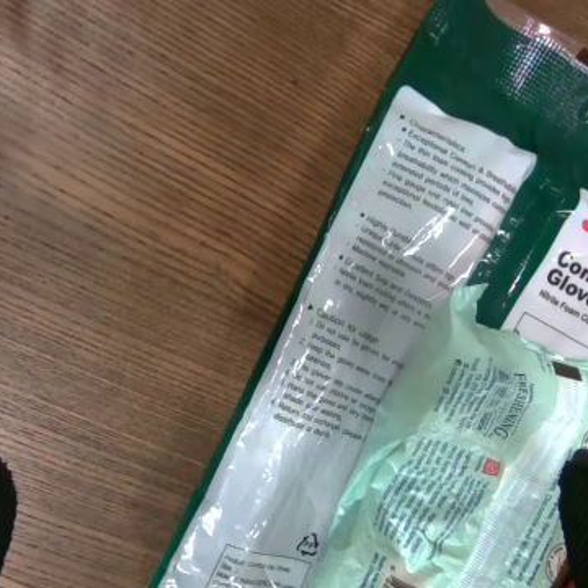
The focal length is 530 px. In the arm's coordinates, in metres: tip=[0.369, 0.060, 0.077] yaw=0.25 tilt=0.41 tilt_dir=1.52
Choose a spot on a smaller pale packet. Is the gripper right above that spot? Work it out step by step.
Smaller pale packet: pixel (461, 435)
Where the gripper would land: (255, 376)
Error right in the picture ≈ 0.056 m
Error up in the picture ≈ -0.010 m
Picture right, in the arm's axes = (cos(yaw), sin(yaw)) = (cos(0.25), sin(0.25)) = (0.969, 0.247)
Picture up, in the arm's axes = (-sin(yaw), cos(yaw)) = (-0.247, 0.969)
Move = error right × picture right + error up × picture up = 0.056 × (0.969, 0.247) + (-0.010) × (-0.247, 0.969) = (0.057, 0.004) m
Goal = tip + move = (0.369, 0.060) + (0.057, 0.004) = (0.426, 0.064) m
Length of the move = √(0.057² + 0.004²) = 0.057 m
Lined up (within 0.02 m)? 0.057 ≥ 0.02, so no
